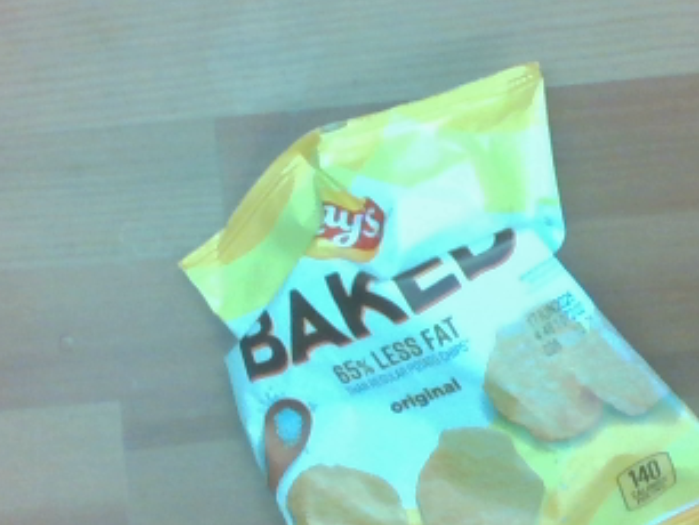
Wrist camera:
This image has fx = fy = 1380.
yellow chip bag position in the image: (448,389)
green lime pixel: Not in this picture
